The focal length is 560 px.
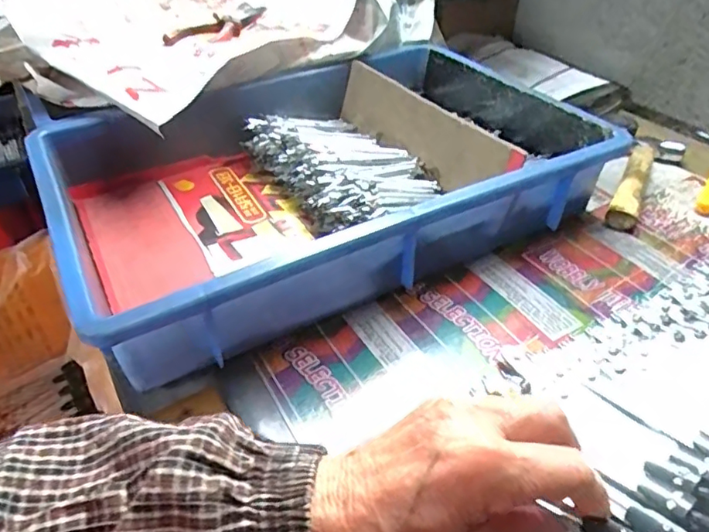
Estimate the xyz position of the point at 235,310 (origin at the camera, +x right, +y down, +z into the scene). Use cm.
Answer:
(-7.3, 2.7, 34.0)

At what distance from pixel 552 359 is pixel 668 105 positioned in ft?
1.321

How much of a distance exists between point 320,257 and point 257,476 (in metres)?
0.153

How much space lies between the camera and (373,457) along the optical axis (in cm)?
23.3

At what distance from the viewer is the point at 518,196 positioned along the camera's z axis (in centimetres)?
43.2

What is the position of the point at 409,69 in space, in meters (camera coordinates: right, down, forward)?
(0.061, -0.221, 0.636)

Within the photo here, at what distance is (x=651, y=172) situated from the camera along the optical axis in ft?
1.822

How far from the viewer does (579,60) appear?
697 mm

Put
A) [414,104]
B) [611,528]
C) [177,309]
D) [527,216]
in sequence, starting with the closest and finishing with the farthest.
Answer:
[611,528], [177,309], [527,216], [414,104]

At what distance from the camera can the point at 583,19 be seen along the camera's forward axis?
2.225ft

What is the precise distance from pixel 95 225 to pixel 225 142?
155 millimetres

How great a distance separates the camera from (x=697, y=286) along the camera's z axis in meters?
0.419

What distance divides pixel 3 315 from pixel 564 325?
0.657 meters

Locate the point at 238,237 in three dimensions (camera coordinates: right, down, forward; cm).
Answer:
(-10.1, -2.5, 48.5)

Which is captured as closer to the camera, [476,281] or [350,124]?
[476,281]

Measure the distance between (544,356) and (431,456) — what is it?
0.181 m

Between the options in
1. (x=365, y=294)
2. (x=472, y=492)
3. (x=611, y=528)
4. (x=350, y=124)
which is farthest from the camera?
(x=350, y=124)

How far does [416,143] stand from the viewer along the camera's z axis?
525mm

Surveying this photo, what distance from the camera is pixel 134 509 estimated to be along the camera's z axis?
21.6 cm

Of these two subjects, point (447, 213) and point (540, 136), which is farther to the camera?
point (540, 136)

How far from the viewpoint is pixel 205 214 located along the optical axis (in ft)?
1.670

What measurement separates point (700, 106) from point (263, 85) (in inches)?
17.79

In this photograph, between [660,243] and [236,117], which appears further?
[236,117]
